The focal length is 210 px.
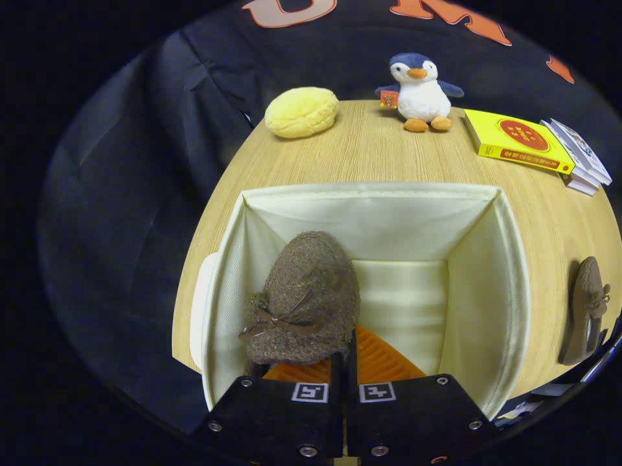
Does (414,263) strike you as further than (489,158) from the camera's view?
No

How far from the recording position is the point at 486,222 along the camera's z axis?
0.391ft

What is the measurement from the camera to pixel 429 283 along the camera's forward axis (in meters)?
0.22

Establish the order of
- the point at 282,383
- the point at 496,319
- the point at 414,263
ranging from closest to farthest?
1. the point at 282,383
2. the point at 496,319
3. the point at 414,263

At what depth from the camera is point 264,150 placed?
1.527 feet

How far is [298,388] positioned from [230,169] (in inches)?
20.66

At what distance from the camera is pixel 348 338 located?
0.349 ft

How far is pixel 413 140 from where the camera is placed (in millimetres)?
360

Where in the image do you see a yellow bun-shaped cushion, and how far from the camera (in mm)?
[301, 111], 361 mm

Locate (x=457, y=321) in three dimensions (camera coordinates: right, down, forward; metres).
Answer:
(0.145, 0.104, 0.160)

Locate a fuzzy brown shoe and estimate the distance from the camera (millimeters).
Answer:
(311, 285), 123 millimeters

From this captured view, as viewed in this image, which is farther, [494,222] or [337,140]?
[337,140]

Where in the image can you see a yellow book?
(515, 141)

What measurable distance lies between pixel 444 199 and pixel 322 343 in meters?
0.13

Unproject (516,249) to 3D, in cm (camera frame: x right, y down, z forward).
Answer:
(12.1, 1.0, 8.2)

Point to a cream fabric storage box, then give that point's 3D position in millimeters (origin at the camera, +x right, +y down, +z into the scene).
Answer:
(508, 272), at (118, 26, 85)

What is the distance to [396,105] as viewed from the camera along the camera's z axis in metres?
0.35

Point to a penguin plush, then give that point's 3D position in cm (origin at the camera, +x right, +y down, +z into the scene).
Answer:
[420, 90], at (20.2, -33.9, 29.3)

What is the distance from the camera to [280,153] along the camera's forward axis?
44.2 centimetres

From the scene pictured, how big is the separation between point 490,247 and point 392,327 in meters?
0.16

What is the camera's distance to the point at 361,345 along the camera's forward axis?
0.331 ft

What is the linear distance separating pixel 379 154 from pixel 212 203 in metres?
0.37
